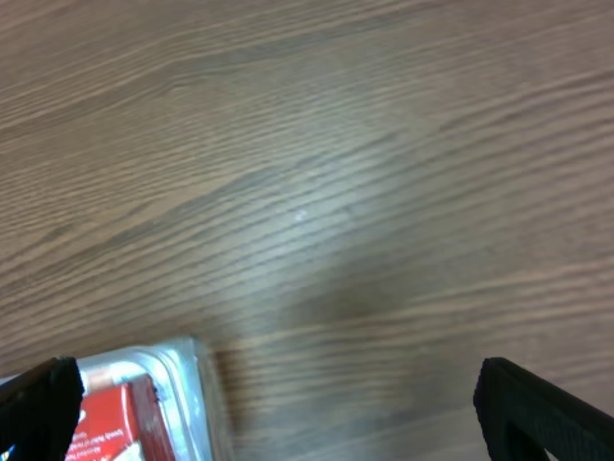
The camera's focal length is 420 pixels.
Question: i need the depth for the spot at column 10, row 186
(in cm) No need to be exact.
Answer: Estimated at 32 cm.

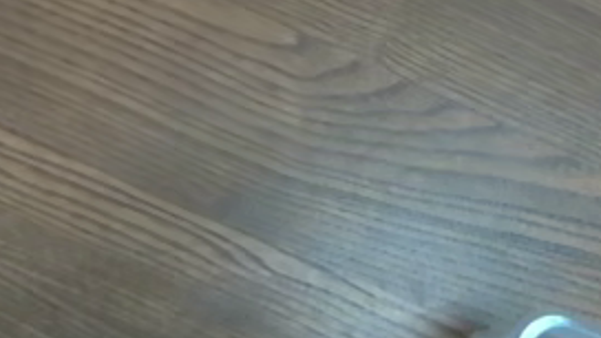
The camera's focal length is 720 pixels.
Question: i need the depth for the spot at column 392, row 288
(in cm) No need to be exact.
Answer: Estimated at 41 cm.

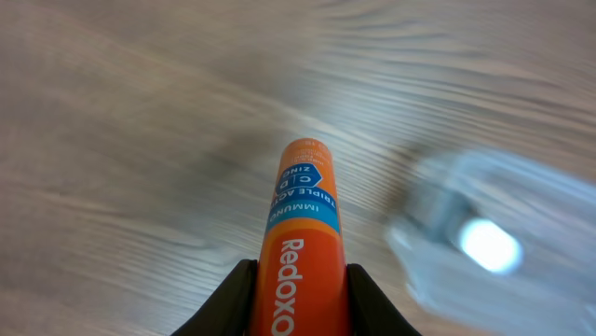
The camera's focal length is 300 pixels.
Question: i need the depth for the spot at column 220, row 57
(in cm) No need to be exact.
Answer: Estimated at 29 cm.

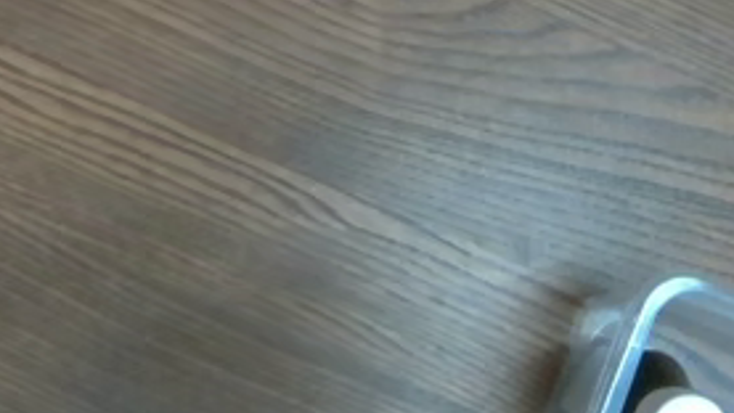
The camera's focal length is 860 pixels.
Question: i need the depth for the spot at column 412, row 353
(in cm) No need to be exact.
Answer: Estimated at 41 cm.

